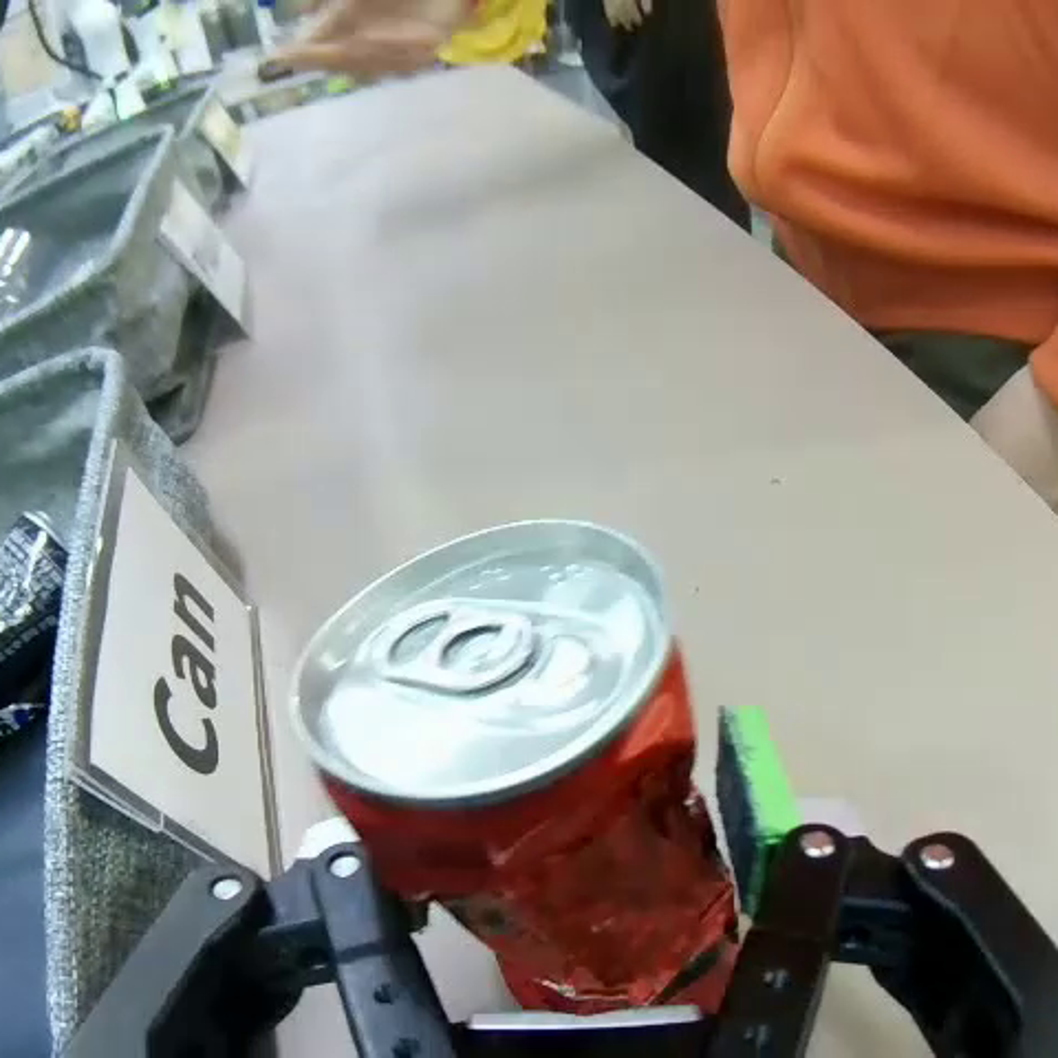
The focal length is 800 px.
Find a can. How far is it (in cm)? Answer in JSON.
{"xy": [497, 726], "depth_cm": 10.3}
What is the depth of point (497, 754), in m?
0.099
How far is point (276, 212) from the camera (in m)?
0.589
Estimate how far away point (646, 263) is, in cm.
42.8
